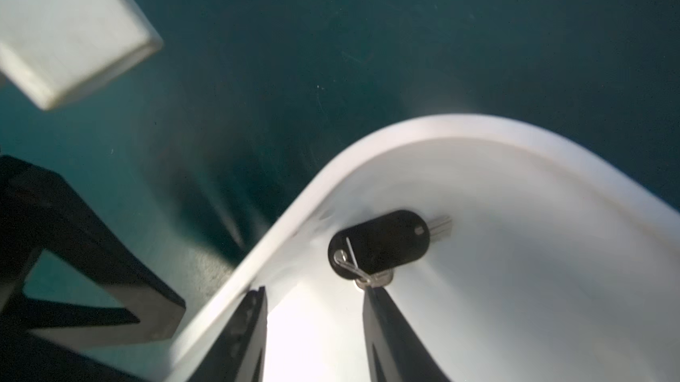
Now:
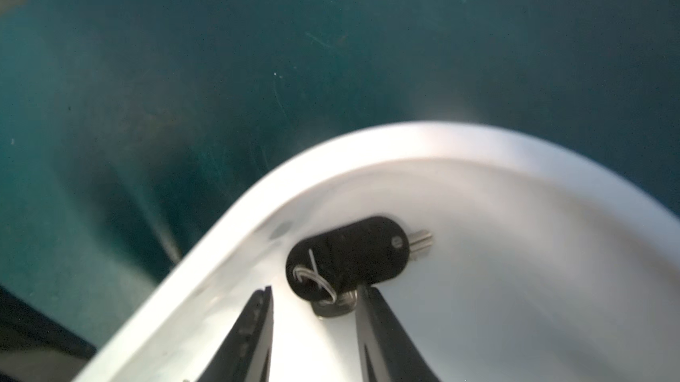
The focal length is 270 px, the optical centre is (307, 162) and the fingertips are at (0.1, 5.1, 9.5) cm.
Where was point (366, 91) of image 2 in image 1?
[392, 96]
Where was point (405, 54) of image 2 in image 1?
[424, 64]
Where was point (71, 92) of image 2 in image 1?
[156, 110]
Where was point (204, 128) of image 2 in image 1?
[261, 133]
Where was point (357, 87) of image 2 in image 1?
[386, 93]
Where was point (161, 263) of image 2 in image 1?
[228, 243]
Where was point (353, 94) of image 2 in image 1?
[382, 99]
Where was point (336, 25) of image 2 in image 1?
[366, 44]
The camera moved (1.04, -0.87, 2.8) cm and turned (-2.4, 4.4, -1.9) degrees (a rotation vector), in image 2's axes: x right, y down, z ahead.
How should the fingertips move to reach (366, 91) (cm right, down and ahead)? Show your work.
Match in image 1: (392, 96)
Lens distortion: small
With the camera's turn undone = (392, 96) rotated by (2.4, -4.4, 1.9) degrees = (373, 88)
Parallax in x = 373 − 366 = 7 px, too small to triangulate
Estimated depth ≈ 11.5 cm
Right of the camera ≈ 2.5 cm
Down from the camera ≈ -2.8 cm
Offset = (right, down, depth) − fingertips = (2.5, -2.8, 11.5) − (0.1, 5.1, 9.5) = (2.4, -7.9, 2.0) cm
Would the fingertips close on that exact spot? no
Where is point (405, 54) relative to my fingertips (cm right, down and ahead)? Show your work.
Match in image 1: (424, 64)
Lens distortion: small
With the camera's turn undone = (424, 64) rotated by (2.4, -4.4, 1.9) degrees = (405, 58)
Parallax in y = 58 − 54 = 4 px, too small to triangulate
Estimated depth ≈ 11.3 cm
Right of the camera ≈ 4.1 cm
Down from the camera ≈ -4.2 cm
Offset = (right, down, depth) − fingertips = (4.1, -4.2, 11.3) − (0.1, 5.1, 9.5) = (4.0, -9.3, 1.8) cm
Would the fingertips close on that exact spot? no
